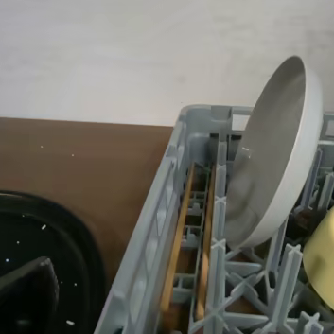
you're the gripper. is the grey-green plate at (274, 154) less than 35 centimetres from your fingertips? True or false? True
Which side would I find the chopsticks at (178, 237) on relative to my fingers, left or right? Left
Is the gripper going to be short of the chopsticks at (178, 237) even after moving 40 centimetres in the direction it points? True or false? False
